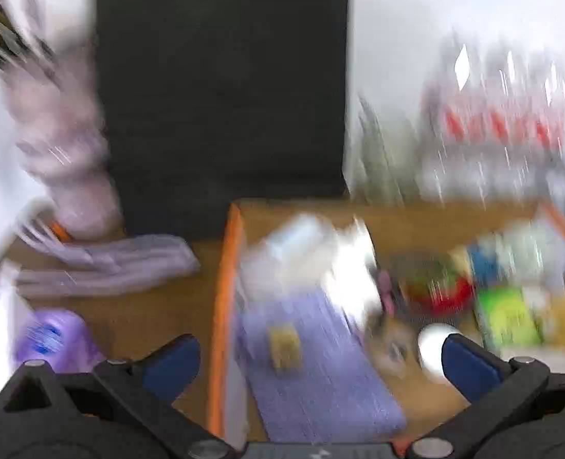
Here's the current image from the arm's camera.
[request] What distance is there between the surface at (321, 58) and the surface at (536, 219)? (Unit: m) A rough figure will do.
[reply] ~0.28 metres
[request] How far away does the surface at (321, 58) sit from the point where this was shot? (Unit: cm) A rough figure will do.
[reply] ~32 centimetres
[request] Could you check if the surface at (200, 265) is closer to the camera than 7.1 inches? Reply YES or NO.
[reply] NO
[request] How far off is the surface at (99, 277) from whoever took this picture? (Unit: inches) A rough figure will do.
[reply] ~15 inches
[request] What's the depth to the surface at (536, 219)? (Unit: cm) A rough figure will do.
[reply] ~35 centimetres
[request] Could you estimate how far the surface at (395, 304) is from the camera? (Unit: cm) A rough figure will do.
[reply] ~32 centimetres
